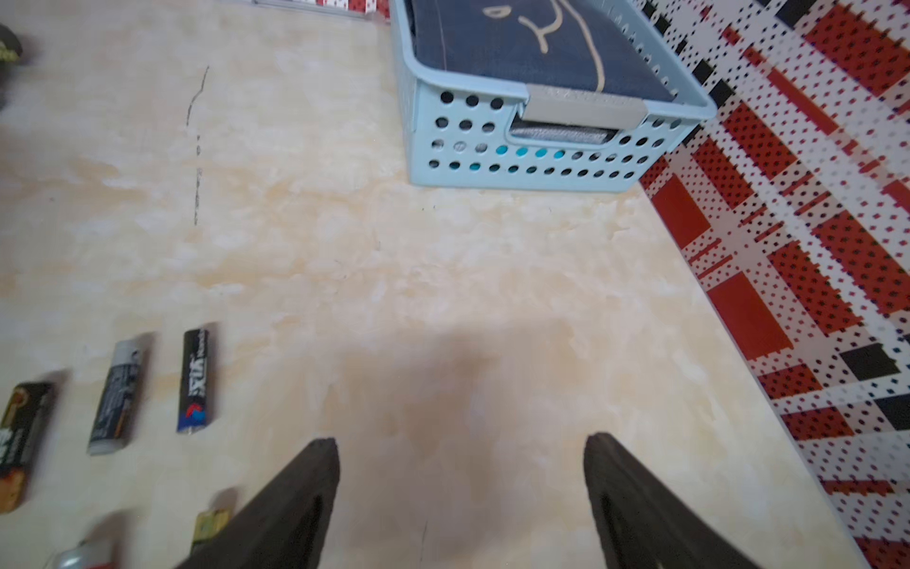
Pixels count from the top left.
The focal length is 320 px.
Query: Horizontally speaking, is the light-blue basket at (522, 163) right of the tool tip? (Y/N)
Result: Y
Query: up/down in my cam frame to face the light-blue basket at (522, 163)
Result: up
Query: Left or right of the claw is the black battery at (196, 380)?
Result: left
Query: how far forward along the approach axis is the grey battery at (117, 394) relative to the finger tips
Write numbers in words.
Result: four centimetres
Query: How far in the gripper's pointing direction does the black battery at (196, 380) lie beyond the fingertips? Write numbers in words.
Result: five centimetres
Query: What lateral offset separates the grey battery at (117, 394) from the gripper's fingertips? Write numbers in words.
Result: left: fifteen centimetres
